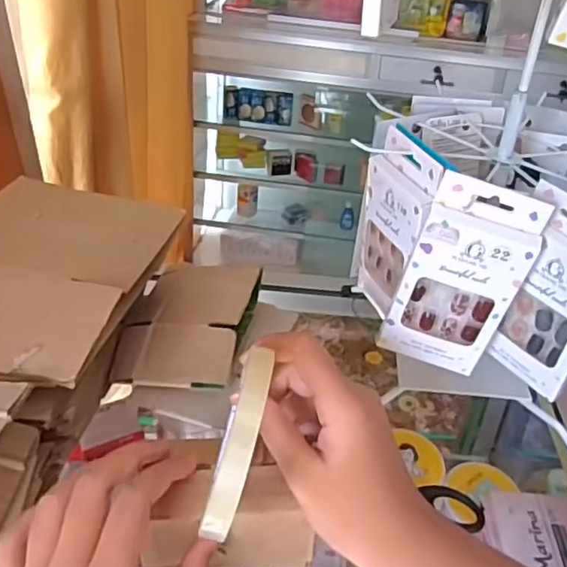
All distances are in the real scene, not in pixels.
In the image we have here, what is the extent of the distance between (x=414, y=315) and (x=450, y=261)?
0.057 metres

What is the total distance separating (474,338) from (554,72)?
1497mm

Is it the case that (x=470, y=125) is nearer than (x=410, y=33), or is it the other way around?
(x=470, y=125)

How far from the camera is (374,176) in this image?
16.27 inches

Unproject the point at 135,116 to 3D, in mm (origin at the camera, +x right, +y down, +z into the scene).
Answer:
(-360, -418, 1426)

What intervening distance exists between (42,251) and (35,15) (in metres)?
0.750

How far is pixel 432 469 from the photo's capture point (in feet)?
2.046

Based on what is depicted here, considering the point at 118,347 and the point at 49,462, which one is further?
the point at 118,347

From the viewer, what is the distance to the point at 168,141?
160.8cm

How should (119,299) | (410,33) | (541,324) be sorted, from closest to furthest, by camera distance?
1. (541,324)
2. (119,299)
3. (410,33)

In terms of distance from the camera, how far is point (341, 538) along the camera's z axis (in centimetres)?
32.7

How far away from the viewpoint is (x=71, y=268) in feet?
1.487

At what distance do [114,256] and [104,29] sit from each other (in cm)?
84.5

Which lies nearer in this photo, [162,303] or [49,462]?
[49,462]

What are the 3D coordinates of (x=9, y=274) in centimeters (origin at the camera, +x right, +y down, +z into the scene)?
(-19.8, -1.0, 44.7)

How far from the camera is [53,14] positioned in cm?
100.8

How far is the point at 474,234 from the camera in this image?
13.61 inches

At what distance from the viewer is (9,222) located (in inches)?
19.20

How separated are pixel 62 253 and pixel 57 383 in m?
0.113

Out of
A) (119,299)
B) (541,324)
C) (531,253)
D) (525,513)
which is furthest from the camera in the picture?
(525,513)

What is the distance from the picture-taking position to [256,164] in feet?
6.549

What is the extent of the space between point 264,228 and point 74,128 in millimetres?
1010

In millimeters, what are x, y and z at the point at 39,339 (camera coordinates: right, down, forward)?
(-160, 33, 413)
